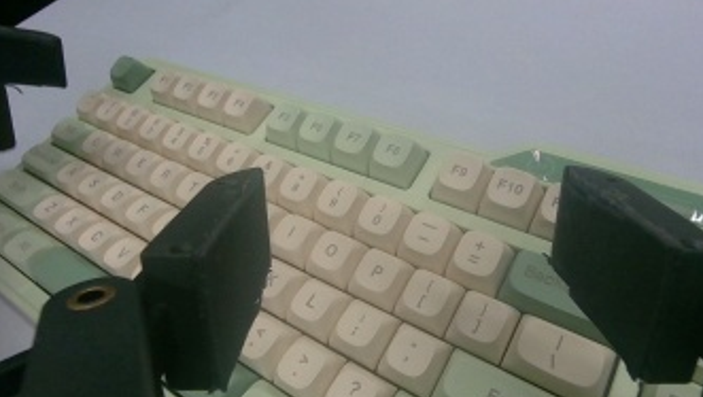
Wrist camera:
**Question:** Depth estimate for the spot at (570, 128), please. I need it in cm. Round it.
**Answer:** 21

**Question:** Roughly how much farther back than the spot at (349, 245) is the spot at (255, 115) (cm)? Round it.
**Answer:** 6

**Question:** Let me check the distance from the spot at (234, 285) to the spot at (330, 268). I need it in cm. Round it.
**Answer:** 8

